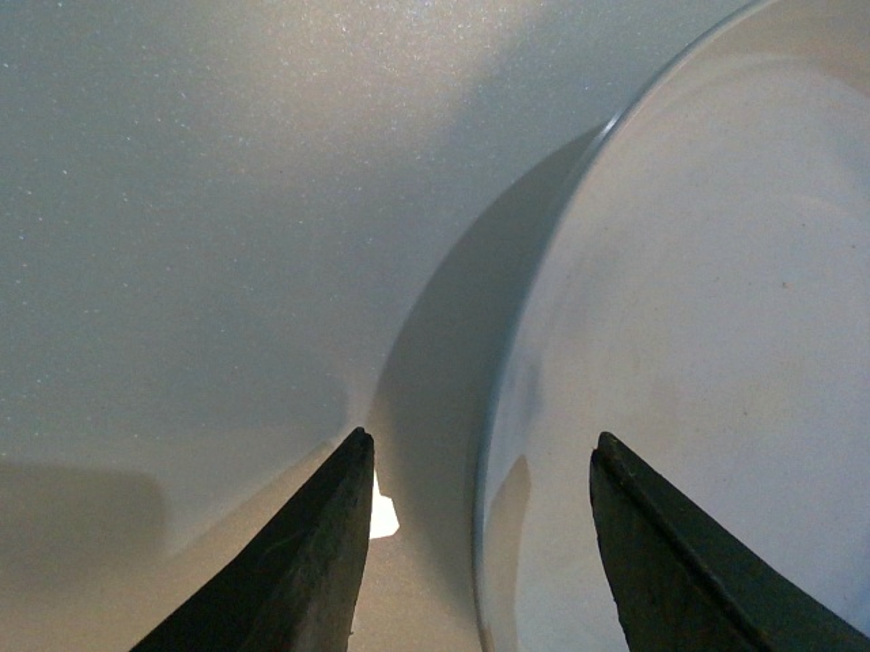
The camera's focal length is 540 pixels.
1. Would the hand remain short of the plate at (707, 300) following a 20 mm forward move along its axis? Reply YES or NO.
YES
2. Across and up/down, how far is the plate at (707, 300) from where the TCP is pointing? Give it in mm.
55 mm to the right, then 13 mm up
